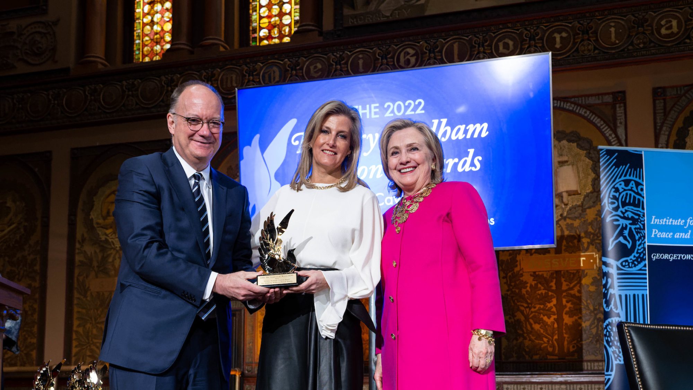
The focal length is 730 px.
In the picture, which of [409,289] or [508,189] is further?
[508,189]

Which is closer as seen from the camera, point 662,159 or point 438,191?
point 438,191

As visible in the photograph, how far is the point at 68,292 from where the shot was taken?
6.35m

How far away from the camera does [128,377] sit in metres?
2.29

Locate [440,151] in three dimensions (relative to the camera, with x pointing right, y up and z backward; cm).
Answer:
(36, 17, -281)

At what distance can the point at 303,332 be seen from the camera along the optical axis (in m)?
2.51

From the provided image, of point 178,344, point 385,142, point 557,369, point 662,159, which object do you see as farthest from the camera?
point 557,369

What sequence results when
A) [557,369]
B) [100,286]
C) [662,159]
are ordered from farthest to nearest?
[100,286]
[557,369]
[662,159]

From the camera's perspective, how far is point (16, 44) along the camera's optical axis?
6961 millimetres

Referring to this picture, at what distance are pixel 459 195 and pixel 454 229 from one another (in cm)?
13

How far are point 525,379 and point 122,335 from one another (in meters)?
3.42

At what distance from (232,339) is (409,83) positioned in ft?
8.54

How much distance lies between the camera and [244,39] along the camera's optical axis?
6.57m

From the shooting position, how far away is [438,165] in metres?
2.81

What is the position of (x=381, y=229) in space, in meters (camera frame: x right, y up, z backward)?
(0.13, -0.13, -2.71)

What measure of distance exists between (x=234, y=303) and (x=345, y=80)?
219 cm

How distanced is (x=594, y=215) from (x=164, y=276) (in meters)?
3.65

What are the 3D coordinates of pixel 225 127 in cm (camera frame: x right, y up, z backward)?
(-102, 57, -613)

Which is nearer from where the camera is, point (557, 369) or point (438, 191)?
point (438, 191)

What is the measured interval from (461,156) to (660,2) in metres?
2.02

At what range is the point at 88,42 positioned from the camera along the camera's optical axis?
6750 mm

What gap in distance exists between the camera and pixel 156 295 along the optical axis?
237 centimetres

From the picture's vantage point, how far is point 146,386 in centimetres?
226
